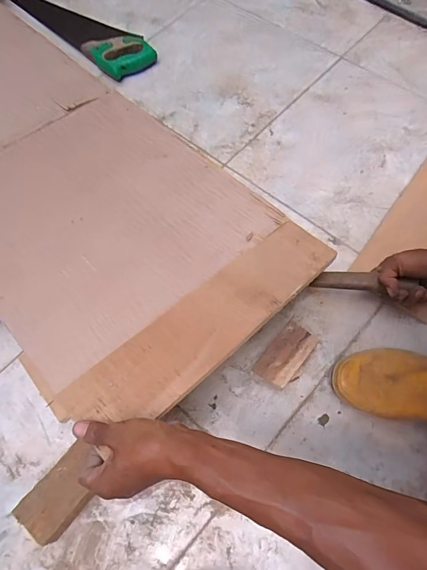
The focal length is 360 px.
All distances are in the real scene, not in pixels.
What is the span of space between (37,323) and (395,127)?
2.467ft

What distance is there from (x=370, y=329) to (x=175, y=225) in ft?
1.164

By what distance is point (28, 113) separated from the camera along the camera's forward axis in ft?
2.367

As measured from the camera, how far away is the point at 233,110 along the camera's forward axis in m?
0.812

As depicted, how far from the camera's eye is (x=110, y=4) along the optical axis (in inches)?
40.24

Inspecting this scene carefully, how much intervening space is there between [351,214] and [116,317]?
46.3 centimetres

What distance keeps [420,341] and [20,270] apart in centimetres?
62.2

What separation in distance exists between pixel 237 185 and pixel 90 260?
25.8 cm

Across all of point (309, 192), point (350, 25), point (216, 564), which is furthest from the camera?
point (350, 25)

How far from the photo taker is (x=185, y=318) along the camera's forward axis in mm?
451

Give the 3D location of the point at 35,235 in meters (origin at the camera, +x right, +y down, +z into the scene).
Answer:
(-0.268, -0.072, 0.558)

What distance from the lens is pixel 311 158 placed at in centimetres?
73.4

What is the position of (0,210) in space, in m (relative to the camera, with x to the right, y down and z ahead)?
(-0.333, -0.114, 0.584)

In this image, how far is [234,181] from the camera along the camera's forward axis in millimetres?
598

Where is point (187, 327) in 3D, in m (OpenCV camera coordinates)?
(-0.032, 0.053, 0.444)

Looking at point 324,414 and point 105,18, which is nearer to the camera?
point 324,414

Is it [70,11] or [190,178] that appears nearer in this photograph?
[190,178]

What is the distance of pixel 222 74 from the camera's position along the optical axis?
85.5 cm

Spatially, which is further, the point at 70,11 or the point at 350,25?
the point at 70,11

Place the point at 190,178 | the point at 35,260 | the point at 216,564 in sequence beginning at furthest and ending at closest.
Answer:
the point at 190,178 → the point at 35,260 → the point at 216,564

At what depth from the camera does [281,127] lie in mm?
775

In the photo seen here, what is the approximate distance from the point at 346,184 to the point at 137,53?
56.5 cm

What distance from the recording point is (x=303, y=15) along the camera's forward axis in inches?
36.79
